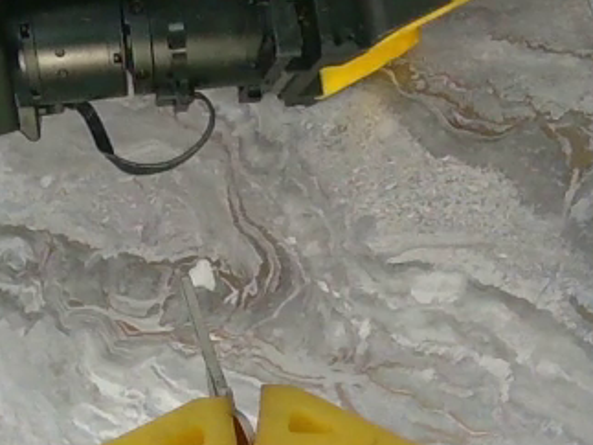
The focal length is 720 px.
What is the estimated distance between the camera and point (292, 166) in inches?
15.53

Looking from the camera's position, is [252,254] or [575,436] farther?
[252,254]

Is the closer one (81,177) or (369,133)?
(369,133)

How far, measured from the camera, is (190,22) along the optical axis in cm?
27.6

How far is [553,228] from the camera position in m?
0.308

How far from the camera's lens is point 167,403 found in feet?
1.207

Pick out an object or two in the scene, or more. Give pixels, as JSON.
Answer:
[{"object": "key", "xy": [208, 352]}]

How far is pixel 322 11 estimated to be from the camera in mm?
272

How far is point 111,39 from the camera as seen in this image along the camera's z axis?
269 mm

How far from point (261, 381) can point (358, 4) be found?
7.04 inches

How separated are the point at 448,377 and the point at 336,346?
0.054m

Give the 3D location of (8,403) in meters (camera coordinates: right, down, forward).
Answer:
(-0.173, 0.109, 0.426)

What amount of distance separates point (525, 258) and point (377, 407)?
0.289ft

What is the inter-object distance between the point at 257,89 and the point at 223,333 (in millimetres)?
126

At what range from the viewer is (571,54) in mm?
338

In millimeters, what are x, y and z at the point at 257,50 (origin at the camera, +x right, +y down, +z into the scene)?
(-16, -70, 288)

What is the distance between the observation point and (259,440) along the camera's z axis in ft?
0.261
